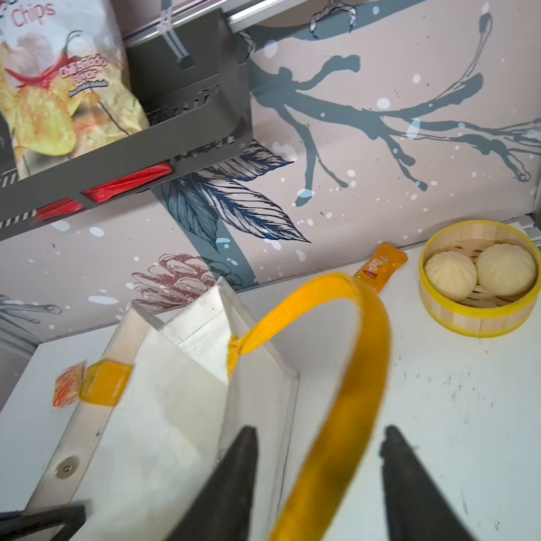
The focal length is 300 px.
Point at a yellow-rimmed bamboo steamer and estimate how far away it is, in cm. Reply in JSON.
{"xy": [481, 323], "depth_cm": 41.9}
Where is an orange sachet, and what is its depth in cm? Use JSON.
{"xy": [380, 266], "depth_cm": 56.0}
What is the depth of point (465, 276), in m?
0.44
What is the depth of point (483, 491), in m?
0.34
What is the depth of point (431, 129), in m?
0.49
